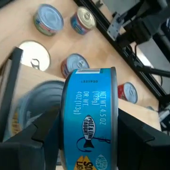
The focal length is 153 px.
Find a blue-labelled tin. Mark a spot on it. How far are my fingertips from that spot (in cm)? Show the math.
Where the fingertips would meet: at (83, 112), depth ≈ 11.0 cm
Blue-labelled tin: at (89, 108), depth ≈ 8.6 cm
Ahead = object depth - fingertip depth = 8.6 - 11.0 = -2.4 cm
Right of the fingertips ≈ 0.1 cm
Down from the fingertips ≈ -0.7 cm
Distance = √(ahead² + right² + down²) = √((-2.4)² + 0.1² + (-0.7)²) = 2.5 cm
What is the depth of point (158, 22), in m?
0.56
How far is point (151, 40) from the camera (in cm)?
95.7
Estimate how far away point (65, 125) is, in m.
0.09
